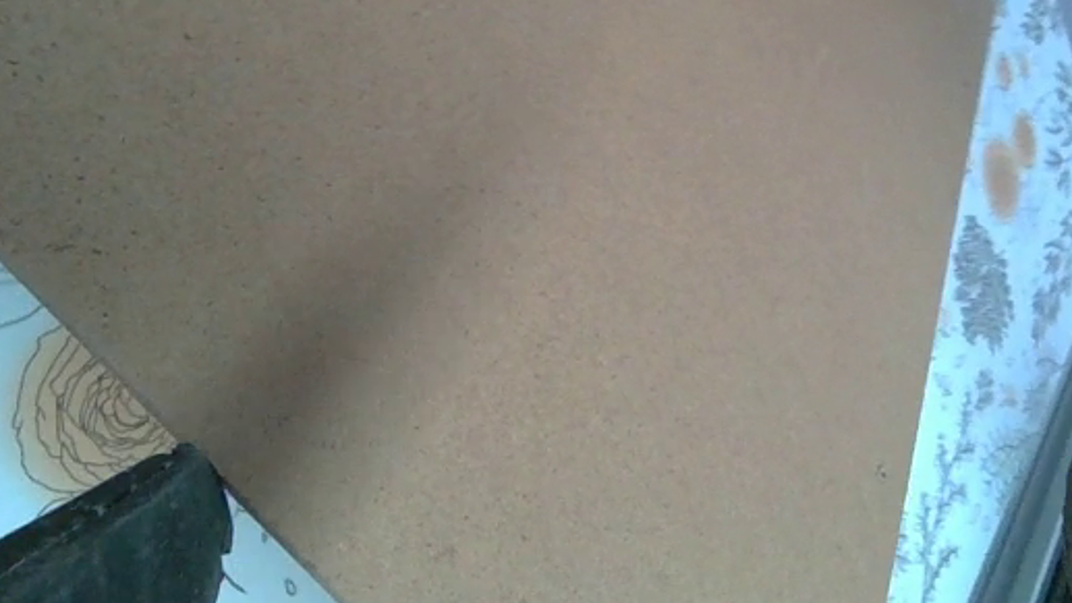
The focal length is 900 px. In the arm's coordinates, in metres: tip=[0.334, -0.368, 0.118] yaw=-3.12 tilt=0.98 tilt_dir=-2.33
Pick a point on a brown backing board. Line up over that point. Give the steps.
Brown backing board: pixel (401, 13)
Spot straight below the gripper: (278, 440)
Error right in the picture ~ 0.022 m
Error up in the picture ~ 0.085 m
Picture right, in the arm's axes = (cos(yaw), sin(yaw)) = (cos(-3.12), sin(-3.12)) = (-1.000, -0.022)
Picture up, in the arm's axes = (-sin(yaw), cos(yaw)) = (0.022, -1.000)
Move = error right * picture right + error up * picture up = 0.022 * (-1.000, -0.022) + 0.085 * (0.022, -1.000) = (-0.020, -0.085) m
New position = tip + move = (0.334, -0.368) + (-0.020, -0.085) = (0.314, -0.453) m
Distance to move = sqrt((-0.020)**2 + (-0.085)**2) = 0.087 m
Lined up already (within 0.02 m)? 0.087 >= 0.02, so no
